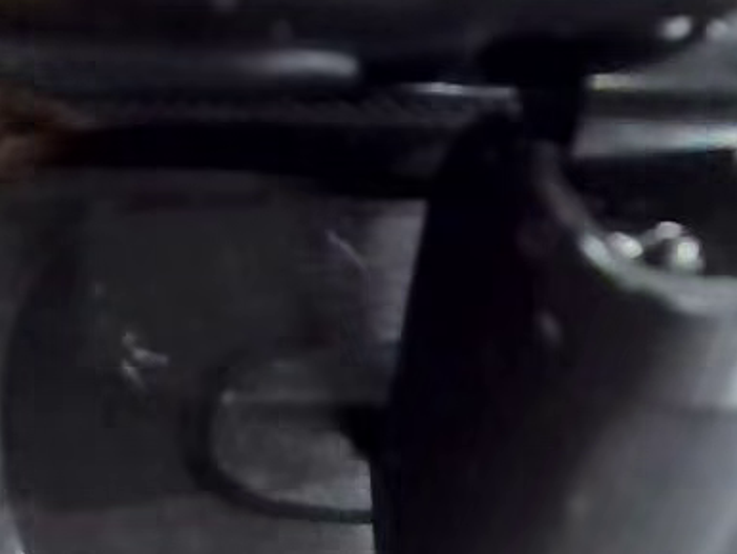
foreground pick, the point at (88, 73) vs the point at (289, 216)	the point at (88, 73)
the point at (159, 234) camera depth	9 centimeters
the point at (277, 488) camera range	11 centimeters
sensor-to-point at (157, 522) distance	11 centimeters
